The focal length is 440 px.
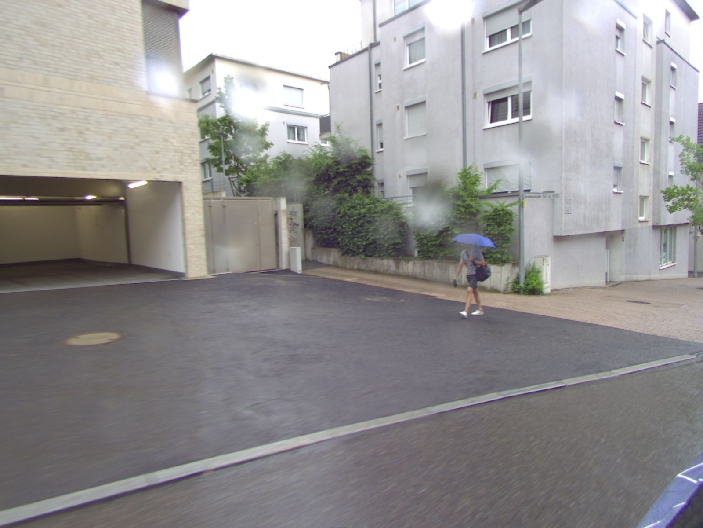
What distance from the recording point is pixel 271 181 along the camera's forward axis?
69.5 feet

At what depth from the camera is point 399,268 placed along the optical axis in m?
16.1

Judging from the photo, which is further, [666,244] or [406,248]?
[666,244]

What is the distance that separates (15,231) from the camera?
63.7ft

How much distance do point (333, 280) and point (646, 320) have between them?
8609mm

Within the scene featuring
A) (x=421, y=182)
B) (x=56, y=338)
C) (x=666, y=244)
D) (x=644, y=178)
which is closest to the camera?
(x=56, y=338)

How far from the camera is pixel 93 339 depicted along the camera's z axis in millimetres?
6048

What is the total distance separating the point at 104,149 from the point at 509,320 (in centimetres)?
1013

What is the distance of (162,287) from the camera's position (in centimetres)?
1023

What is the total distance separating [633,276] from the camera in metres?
20.8

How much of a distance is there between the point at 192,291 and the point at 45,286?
142 inches

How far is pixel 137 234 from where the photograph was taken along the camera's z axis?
14.9m

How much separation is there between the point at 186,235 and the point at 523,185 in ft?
38.6

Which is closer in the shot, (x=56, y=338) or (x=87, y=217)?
(x=56, y=338)

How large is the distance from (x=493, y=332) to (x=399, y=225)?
8.92 m

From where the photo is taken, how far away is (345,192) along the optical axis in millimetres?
18336

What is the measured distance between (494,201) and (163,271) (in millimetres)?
10604

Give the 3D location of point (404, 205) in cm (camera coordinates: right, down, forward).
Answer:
(226, -239, 1859)

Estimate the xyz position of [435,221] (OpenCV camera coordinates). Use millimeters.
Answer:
(2823, -1368, 14786)

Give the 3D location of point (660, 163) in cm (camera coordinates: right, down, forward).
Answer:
(1570, -493, 2248)

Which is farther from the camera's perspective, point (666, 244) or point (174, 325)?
point (666, 244)

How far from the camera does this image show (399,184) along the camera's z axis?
18.8 metres

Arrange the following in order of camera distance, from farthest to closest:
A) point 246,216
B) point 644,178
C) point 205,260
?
point 644,178 > point 246,216 > point 205,260
